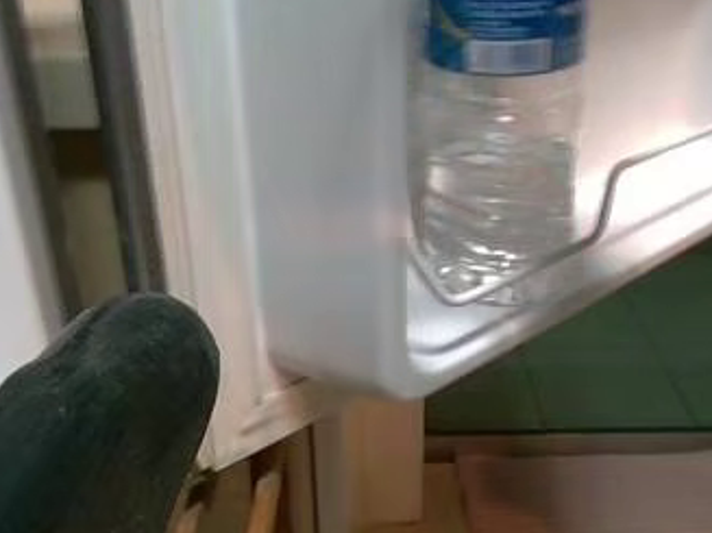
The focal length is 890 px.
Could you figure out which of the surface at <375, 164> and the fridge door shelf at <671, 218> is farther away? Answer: The fridge door shelf at <671, 218>
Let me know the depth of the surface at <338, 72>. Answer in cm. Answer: Approx. 26.7 cm
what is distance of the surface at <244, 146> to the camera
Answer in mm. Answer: Approx. 294 mm
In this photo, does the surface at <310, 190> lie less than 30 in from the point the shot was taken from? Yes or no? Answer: Yes
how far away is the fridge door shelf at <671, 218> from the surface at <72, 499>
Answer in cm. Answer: Approx. 39.4 cm
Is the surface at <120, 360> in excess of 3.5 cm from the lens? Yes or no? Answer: Yes
